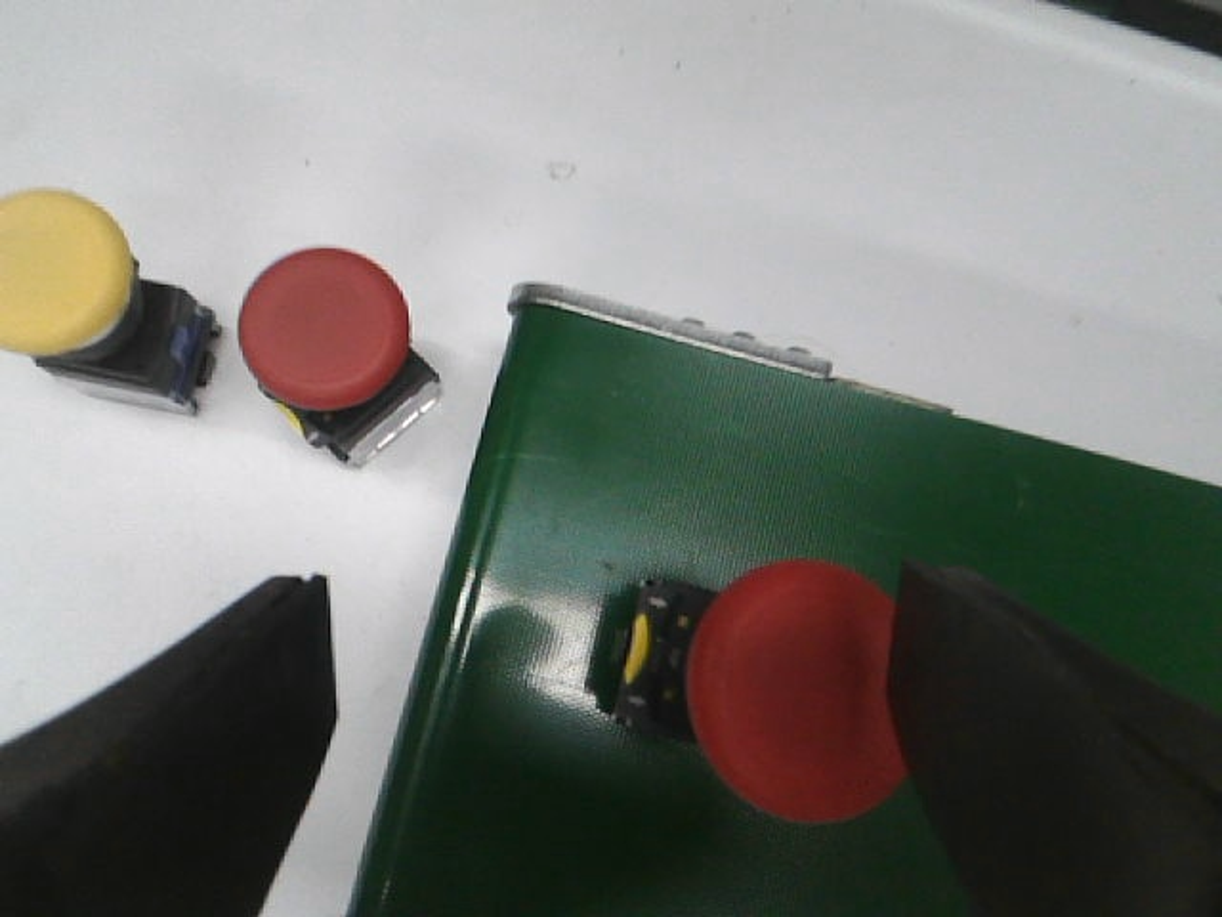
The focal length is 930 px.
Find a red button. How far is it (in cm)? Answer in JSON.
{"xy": [783, 684], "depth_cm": 14.1}
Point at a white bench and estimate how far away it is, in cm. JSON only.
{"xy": [764, 172], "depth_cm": 31.9}
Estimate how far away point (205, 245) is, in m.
0.292
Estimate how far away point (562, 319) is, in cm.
22.7
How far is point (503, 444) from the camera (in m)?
0.222
